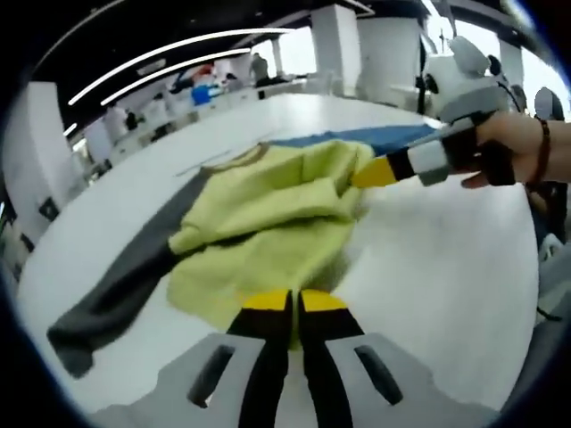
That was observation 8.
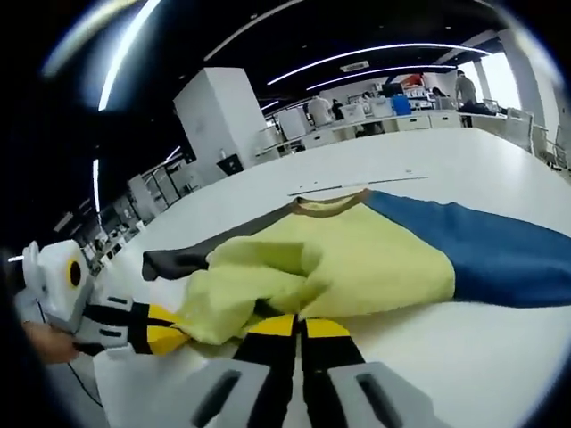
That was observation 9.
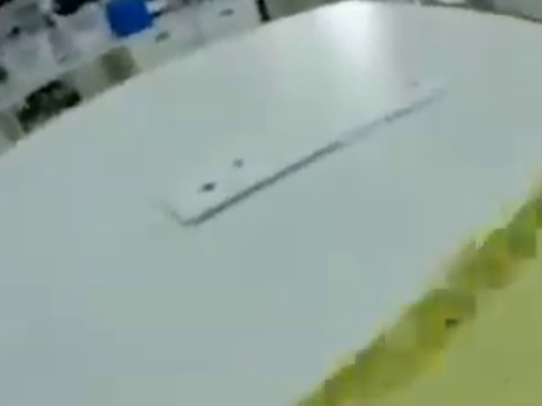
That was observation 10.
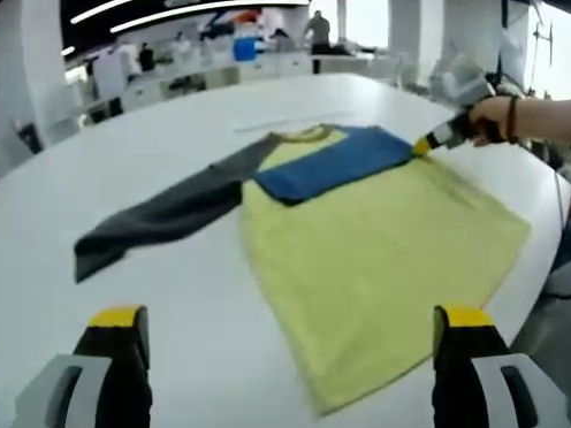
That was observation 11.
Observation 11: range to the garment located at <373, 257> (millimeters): 237
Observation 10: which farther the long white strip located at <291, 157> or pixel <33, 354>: long white strip located at <291, 157>
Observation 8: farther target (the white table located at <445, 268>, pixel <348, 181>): pixel <348, 181>
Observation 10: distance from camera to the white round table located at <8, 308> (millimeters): 243
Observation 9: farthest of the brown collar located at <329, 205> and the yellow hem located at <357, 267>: brown collar
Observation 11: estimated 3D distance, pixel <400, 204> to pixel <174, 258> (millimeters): 284
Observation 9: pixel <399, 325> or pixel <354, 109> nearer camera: pixel <399, 325>
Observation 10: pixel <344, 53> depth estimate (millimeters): 526
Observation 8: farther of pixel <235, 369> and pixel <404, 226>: pixel <404, 226>
